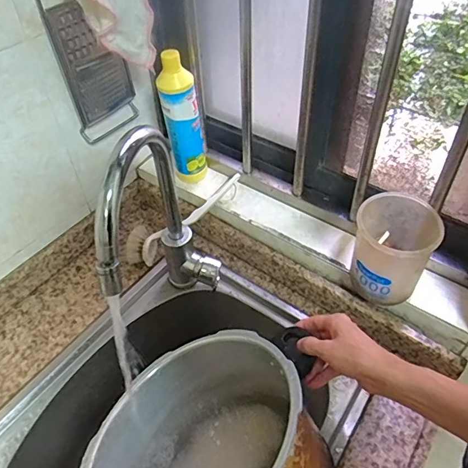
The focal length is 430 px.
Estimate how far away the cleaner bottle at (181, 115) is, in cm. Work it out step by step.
Opposite edges: (167, 49), (197, 182)
True size across the line of sight ~ 22.5 cm
Size in the image = sqrt((197 - 167)**2 + (182 - 49)**2) = 136 px
Depth = focal length * true size / size in the image = 430 * 22.5 / 136 = 71.1 cm
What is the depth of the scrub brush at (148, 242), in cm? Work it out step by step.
Opposite edges: (137, 263), (238, 172)
True size across the line of sight ~ 23.3 cm
Size in the image = sqrt((238 - 137)**2 + (263 - 172)**2) = 136 px
Depth = focal length * true size / size in the image = 430 * 23.3 / 136 = 73.7 cm
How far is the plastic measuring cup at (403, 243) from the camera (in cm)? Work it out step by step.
Opposite edges: (395, 192), (395, 305)
True size across the line of sight ~ 15.0 cm
Size in the image = 305 - 192 = 113 px
Depth = focal length * true size / size in the image = 430 * 15.0 / 113 = 57.1 cm
